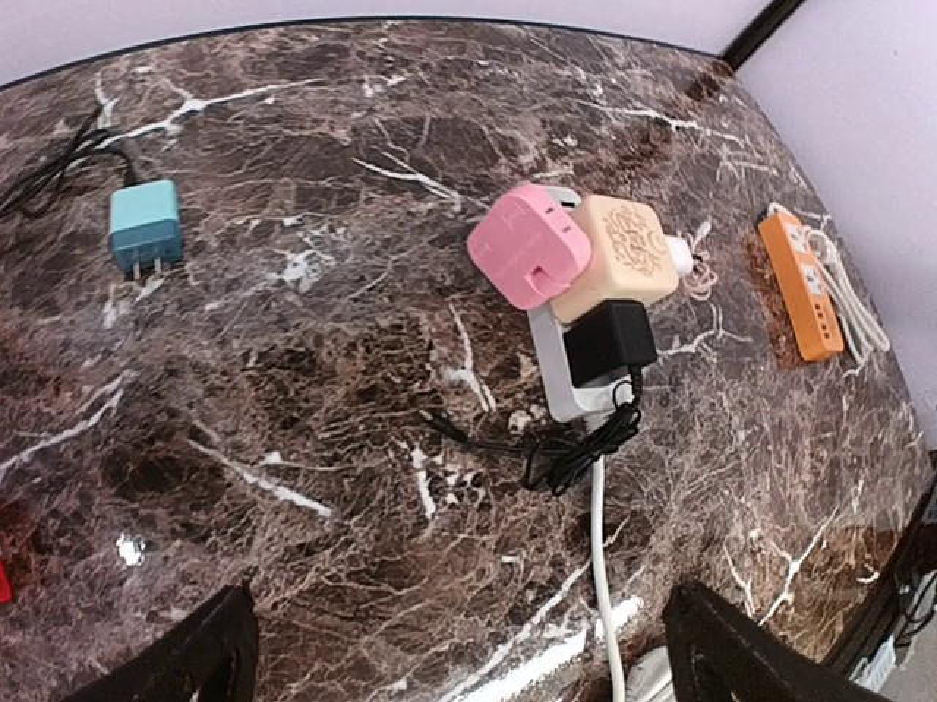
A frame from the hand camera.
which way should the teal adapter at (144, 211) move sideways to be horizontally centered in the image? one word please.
Right.

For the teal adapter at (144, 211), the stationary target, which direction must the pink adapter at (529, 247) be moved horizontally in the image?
Left.

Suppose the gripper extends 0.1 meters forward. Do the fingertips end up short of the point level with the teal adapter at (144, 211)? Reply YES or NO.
YES.

